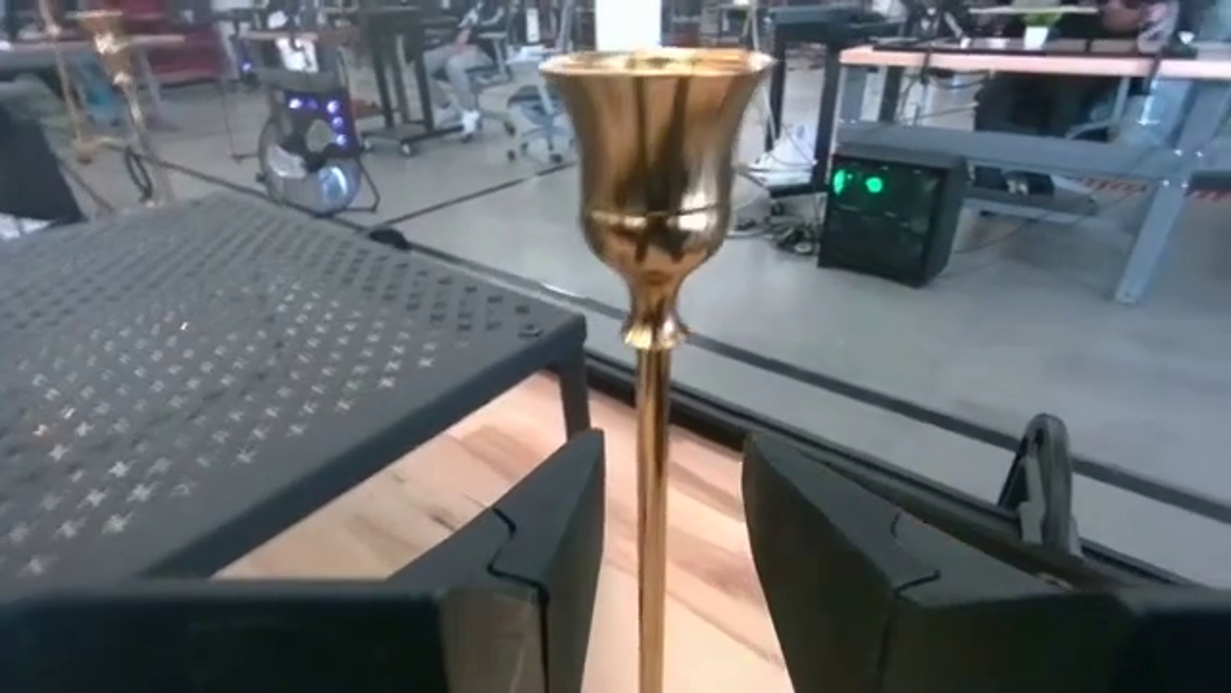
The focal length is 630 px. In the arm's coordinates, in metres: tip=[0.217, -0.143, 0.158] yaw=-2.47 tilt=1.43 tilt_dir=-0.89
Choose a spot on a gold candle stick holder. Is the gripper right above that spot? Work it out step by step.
Gold candle stick holder: pixel (656, 102)
Where the gripper would land: (677, 456)
Gap right in the image ≈ -0.004 m
Gap up in the image ≈ -0.003 m
Image right, in the arm's axes = (cos(yaw), sin(yaw)) = (cos(-2.47), sin(-2.47)) = (-0.783, -0.622)
Image up, in the arm's axes = (-sin(yaw), cos(yaw)) = (0.622, -0.783)
Move = gap right × image right + gap up × image up = -0.004 × (-0.783, -0.622) + (-0.003) × (0.622, -0.783) = (0.001, 0.005) m
Target = tip + move = (0.217, -0.143) + (0.001, 0.005) = (0.218, -0.138) m
Distance to move = √(0.001² + 0.005²) = 0.005 m
Lined up (within 0.02 m)? 0.005 < 0.02, so yes
